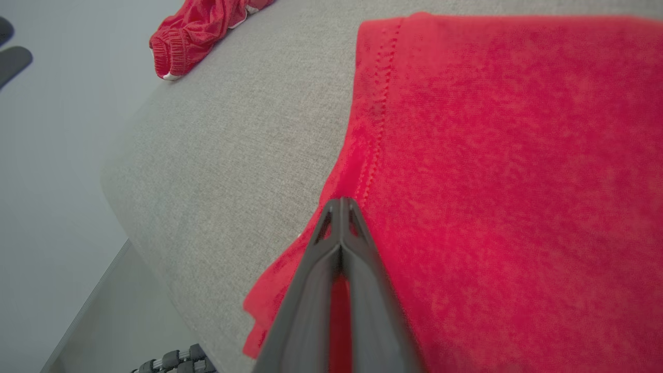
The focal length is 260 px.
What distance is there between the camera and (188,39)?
1.013 feet

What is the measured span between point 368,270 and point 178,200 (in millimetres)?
196

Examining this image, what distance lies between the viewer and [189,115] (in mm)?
263

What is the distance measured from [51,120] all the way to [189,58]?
0.480 metres

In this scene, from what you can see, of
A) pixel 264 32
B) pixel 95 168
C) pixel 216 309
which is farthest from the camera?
pixel 95 168

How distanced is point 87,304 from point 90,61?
0.617m

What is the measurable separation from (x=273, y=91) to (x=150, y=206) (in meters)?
0.156

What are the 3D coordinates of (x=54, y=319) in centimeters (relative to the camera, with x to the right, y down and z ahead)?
(-68.9, 33.6, 58.8)

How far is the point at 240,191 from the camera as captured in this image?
174mm

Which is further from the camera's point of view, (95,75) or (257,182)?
(95,75)

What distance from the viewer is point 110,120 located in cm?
61.1

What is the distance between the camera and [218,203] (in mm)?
182

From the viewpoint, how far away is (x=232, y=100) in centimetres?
23.3

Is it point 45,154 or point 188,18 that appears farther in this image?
point 45,154

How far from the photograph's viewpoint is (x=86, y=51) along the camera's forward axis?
546 mm

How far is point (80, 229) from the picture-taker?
602 mm

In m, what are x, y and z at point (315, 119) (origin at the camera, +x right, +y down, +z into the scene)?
(-0.010, -0.043, 0.168)
